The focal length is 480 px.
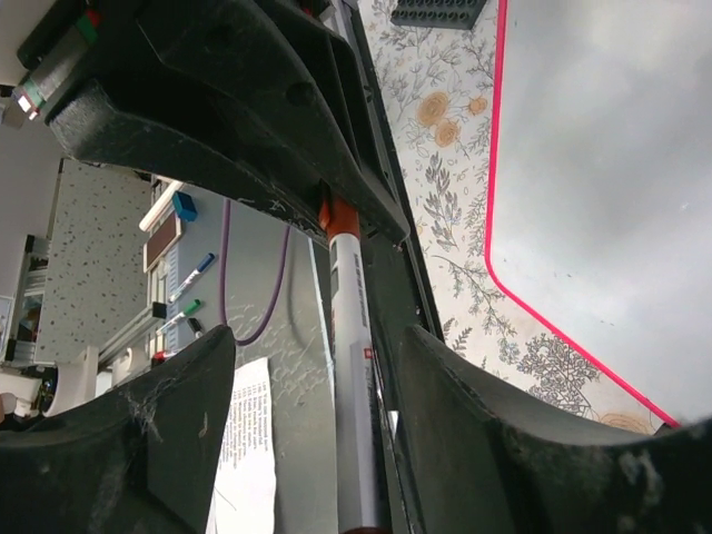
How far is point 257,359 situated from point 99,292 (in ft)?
6.202

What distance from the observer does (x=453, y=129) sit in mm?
496

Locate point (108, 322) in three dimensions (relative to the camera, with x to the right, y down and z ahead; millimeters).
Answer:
(-1143, 254, 2129)

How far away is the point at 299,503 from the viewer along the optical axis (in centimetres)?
50.4

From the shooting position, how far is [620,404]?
33.6 cm

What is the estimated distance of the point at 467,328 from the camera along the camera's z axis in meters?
0.428

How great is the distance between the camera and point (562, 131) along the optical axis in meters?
0.277

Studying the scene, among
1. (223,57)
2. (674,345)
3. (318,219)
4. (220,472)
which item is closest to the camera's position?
(223,57)

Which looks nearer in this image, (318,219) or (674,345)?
(318,219)

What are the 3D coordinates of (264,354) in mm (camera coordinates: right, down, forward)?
(-119, 113, 613)

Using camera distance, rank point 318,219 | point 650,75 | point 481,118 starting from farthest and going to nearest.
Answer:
point 481,118 > point 650,75 > point 318,219

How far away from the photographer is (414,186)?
513 millimetres

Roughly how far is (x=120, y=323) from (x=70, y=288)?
0.273m

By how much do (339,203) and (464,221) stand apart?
0.310m

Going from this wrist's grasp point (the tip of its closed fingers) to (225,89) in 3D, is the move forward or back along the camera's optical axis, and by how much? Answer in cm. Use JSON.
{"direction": "back", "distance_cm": 2.7}

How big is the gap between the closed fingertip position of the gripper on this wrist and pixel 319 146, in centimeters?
5.7

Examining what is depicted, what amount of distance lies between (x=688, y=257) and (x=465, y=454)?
8.53 inches

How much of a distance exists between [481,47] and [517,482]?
51.7 cm

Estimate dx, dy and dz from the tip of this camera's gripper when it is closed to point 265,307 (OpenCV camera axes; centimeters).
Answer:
(-11.0, 3.4, 48.8)

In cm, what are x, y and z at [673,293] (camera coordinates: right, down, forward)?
(16.2, 1.3, 25.8)

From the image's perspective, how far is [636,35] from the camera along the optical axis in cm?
21.9

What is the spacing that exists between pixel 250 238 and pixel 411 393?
60.4cm

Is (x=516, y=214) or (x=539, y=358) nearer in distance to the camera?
(x=516, y=214)

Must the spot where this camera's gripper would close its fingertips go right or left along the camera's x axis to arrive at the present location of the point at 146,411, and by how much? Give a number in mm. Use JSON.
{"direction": "left", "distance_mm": 23}

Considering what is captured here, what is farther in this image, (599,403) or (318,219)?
(599,403)

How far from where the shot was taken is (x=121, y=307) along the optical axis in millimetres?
2197

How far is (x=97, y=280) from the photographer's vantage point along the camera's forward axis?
219.5 cm
